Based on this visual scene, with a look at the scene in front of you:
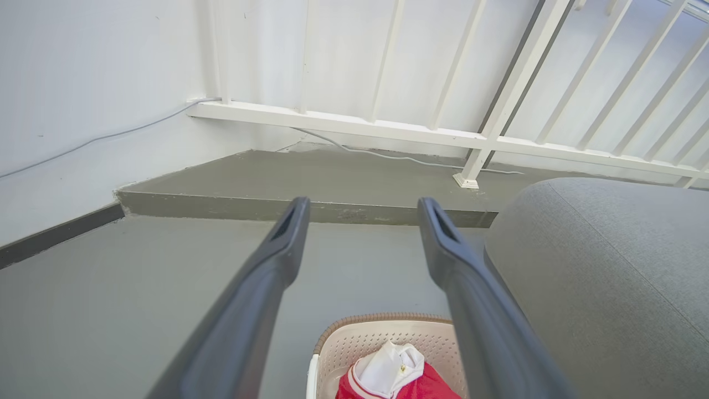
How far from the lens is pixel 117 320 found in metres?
0.476

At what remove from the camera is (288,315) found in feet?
1.793

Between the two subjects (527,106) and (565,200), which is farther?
(527,106)

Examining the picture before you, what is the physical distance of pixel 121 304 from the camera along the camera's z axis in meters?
0.499

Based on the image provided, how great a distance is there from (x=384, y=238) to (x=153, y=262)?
0.559 metres

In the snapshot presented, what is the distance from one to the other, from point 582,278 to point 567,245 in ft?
0.191

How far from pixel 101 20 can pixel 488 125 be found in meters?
0.952

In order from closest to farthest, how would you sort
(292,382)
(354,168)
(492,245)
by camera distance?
(292,382)
(492,245)
(354,168)

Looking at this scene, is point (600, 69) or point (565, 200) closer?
point (565, 200)

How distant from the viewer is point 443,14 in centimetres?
82.0

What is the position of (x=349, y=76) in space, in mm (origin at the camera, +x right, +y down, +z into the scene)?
(-9, -384, 908)

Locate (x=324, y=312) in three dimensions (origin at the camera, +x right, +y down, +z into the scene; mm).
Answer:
(-58, 257, 565)

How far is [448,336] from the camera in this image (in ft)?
1.486

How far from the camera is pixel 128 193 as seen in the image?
0.629 m

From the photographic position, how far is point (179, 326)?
491 millimetres

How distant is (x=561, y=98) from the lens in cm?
81.4

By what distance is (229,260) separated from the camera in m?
0.622

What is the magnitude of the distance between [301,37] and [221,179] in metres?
0.466

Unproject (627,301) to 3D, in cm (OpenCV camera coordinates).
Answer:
(39.5, 16.1, 36.5)

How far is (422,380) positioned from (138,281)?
0.576m

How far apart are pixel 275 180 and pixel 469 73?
2.426 ft

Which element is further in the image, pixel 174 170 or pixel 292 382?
pixel 174 170

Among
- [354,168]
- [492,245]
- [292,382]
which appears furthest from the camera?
[354,168]
